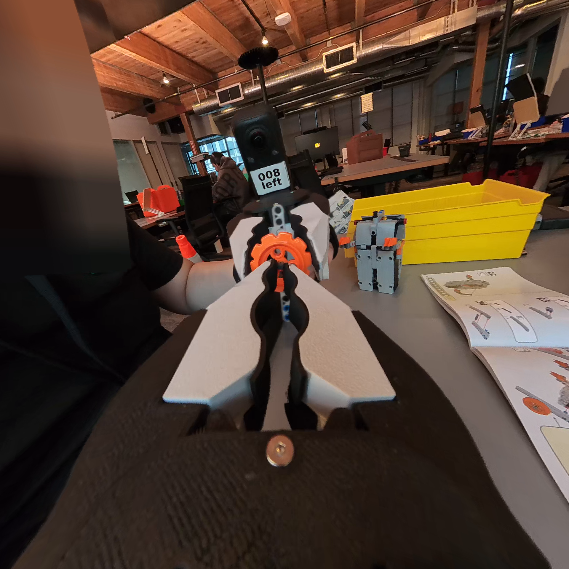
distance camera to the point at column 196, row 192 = 7.5 ft
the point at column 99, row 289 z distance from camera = 0.9 ft
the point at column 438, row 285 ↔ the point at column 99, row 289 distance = 1.5 ft
